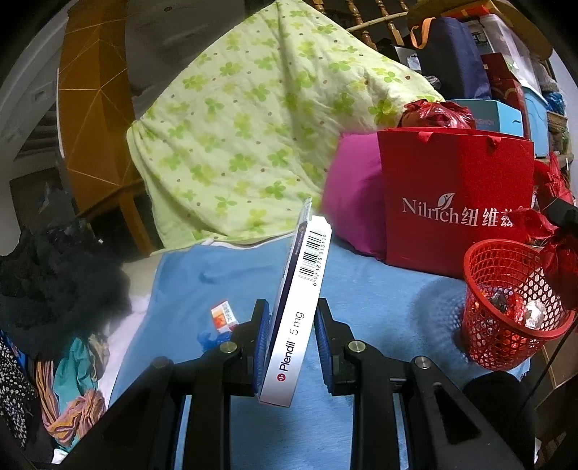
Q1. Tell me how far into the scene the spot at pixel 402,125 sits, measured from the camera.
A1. ~51.6 centimetres

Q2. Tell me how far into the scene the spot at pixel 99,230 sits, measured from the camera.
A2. ~87.4 centimetres

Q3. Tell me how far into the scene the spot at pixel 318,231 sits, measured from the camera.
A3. ~12.6 centimetres

